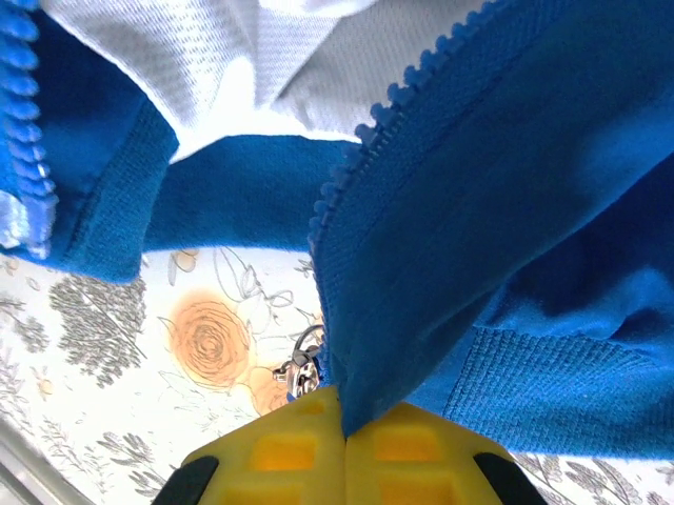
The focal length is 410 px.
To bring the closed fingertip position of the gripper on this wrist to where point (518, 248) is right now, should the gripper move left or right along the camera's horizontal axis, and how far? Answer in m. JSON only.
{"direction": "right", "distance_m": 0.037}

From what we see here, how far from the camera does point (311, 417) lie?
0.251 ft

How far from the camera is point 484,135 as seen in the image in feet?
0.309

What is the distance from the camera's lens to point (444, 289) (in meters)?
0.085

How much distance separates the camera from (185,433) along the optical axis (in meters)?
0.181

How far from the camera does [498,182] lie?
0.299 ft

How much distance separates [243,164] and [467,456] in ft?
0.412

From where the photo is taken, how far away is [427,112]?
9.8 cm

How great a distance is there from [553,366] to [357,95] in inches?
4.08

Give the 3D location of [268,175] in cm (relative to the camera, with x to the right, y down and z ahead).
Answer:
(-2.7, -2.9, 15.3)

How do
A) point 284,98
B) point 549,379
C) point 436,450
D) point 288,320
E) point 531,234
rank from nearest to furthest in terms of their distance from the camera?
1. point 436,450
2. point 531,234
3. point 549,379
4. point 284,98
5. point 288,320

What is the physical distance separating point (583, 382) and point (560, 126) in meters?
0.073

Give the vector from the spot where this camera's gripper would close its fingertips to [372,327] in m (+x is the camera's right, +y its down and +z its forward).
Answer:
(0.005, -0.020, -0.011)

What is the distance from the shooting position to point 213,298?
0.560 ft

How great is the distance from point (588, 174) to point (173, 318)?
0.161 metres

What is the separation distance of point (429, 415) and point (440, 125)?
0.209 ft

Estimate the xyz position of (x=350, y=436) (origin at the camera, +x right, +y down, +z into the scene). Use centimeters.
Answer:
(0.2, 3.1, 6.9)

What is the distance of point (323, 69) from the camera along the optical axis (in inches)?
5.46

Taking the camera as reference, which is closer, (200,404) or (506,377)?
(506,377)

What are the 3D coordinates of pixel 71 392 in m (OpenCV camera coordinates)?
(-0.132, 0.069, 0.199)

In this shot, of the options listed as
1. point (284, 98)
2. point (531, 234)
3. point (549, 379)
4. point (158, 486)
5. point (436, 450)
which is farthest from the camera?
point (158, 486)

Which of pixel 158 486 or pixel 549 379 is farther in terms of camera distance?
pixel 158 486

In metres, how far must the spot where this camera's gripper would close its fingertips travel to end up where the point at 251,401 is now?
0.089

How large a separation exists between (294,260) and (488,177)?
0.086 meters

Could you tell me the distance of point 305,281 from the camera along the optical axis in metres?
0.158

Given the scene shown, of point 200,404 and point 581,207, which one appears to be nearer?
point 581,207

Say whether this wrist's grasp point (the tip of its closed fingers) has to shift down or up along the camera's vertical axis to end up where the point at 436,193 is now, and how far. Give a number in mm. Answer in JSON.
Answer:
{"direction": "up", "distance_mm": 49}
